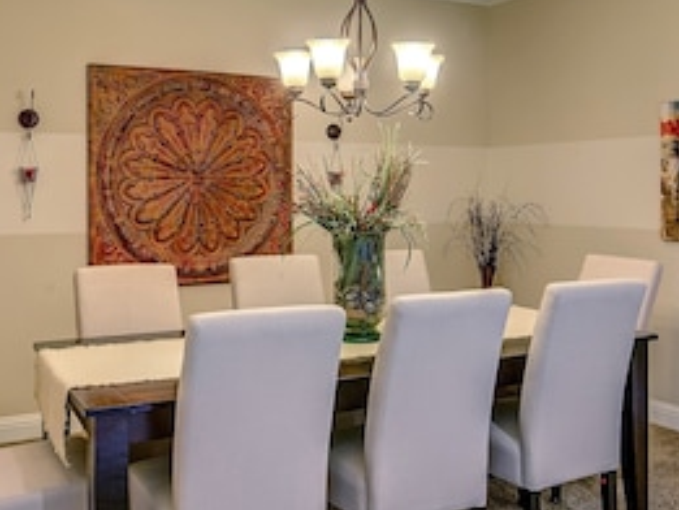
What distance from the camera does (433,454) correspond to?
2521mm

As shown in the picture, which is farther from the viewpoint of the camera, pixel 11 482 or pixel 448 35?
pixel 448 35

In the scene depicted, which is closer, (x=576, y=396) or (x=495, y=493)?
(x=576, y=396)

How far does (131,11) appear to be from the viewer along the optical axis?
429 cm

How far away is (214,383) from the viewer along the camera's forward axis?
6.77 ft

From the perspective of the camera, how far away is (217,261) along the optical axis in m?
4.58

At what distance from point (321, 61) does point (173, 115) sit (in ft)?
6.01

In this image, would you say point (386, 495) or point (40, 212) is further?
point (40, 212)

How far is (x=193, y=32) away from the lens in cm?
446

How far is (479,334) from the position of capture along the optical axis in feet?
8.12

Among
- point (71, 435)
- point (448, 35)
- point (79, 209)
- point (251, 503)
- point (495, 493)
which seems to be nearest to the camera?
point (251, 503)

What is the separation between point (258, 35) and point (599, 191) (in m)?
2.16

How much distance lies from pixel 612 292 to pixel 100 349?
68.8 inches

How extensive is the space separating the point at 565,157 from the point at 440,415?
2.87m

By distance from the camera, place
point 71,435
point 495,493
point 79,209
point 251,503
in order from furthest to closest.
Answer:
point 79,209
point 495,493
point 71,435
point 251,503

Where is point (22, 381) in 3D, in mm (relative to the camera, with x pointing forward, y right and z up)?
(4165, -1606, -627)

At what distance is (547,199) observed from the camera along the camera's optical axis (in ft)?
16.7

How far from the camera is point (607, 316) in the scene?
274cm

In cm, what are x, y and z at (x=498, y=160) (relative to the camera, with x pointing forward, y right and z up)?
(546, 105, 64)

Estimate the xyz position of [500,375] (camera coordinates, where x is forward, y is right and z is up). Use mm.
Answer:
(2849, 548, -406)

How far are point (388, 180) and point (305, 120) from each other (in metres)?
2.05

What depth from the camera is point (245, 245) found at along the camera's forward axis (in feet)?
15.3

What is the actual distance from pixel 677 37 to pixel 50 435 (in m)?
3.56
